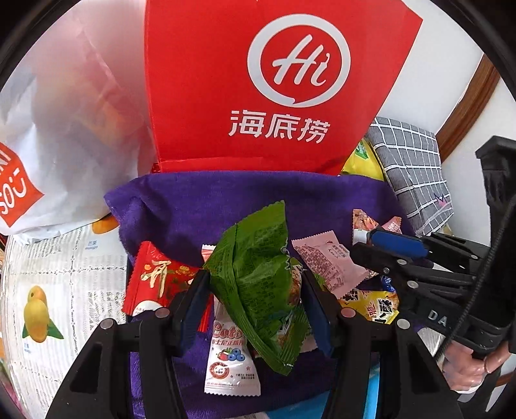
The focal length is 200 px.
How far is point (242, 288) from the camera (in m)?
0.096
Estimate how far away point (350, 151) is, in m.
0.210
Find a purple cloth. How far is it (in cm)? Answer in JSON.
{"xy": [185, 211], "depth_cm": 19.0}
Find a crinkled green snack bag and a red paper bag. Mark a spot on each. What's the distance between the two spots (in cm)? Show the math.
Crinkled green snack bag: at (255, 277), depth: about 9.6 cm
Red paper bag: at (264, 85), depth: about 12.3 cm
Gap in the image plane: about 13.1 cm
Depth gap = 12.3 - 9.6 = 2.7 cm
Total distance = sqrt(gap in the image plane^2 + depth gap^2) = sqrt(13.1^2 + 2.7^2) = 13.4 cm
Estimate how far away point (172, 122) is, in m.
0.135
